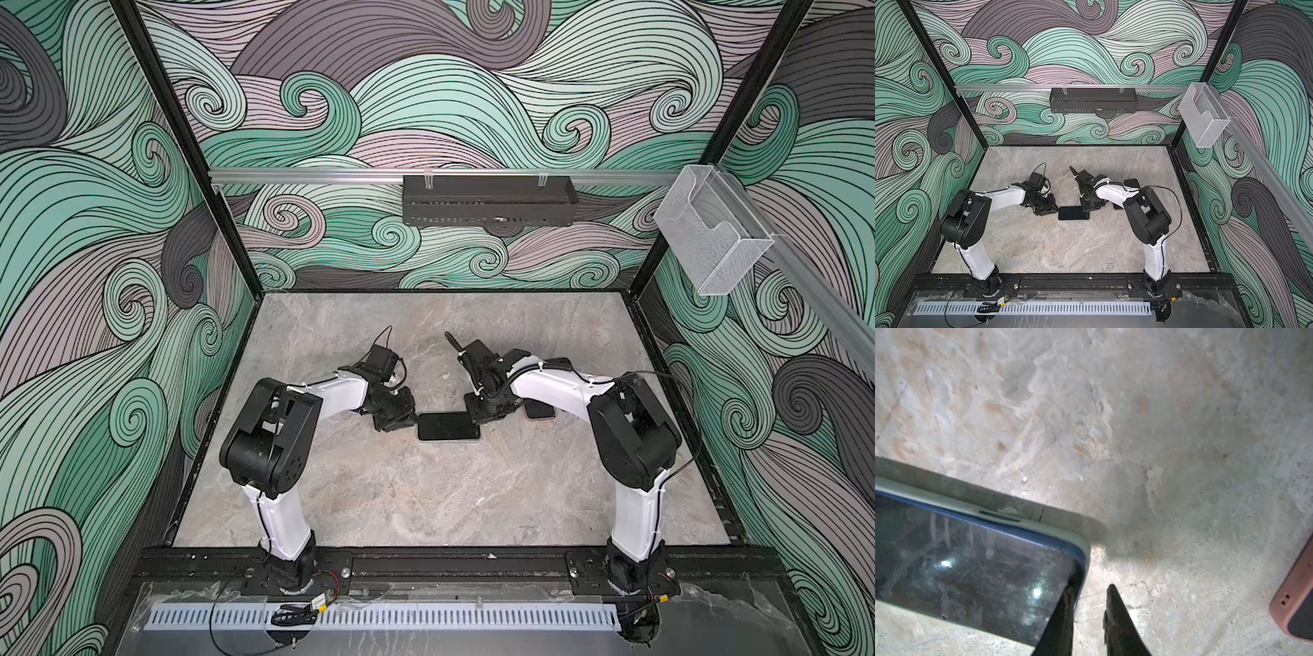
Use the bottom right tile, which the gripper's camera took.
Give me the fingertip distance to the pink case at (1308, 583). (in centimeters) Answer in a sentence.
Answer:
From the fingertips, the distance to the pink case at (1308, 583) comes to 11.7 cm.
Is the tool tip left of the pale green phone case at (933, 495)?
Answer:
no
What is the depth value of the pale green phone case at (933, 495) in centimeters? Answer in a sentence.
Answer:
The scene depth at the pale green phone case at (933, 495) is 9.8 cm.
